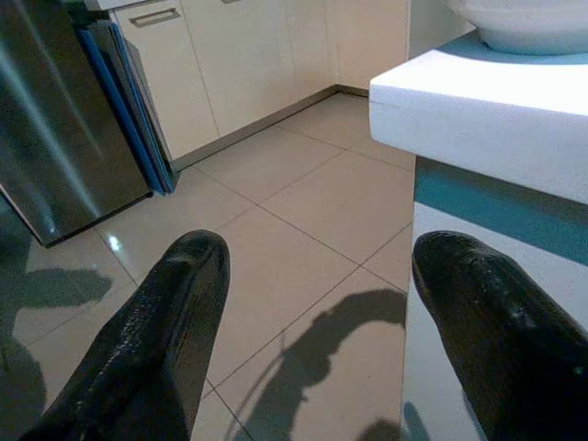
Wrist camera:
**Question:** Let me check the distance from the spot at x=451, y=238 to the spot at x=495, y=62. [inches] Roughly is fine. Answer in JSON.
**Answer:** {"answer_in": 6}

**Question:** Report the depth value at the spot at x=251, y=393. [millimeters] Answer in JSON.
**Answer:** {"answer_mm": 909}

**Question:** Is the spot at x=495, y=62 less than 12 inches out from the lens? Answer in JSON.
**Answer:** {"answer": true}

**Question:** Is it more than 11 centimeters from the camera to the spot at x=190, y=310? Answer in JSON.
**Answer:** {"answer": false}

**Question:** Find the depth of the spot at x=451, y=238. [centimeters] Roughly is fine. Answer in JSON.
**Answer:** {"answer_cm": 9}

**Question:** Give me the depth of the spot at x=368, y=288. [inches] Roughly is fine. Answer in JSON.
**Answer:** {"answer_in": 43}

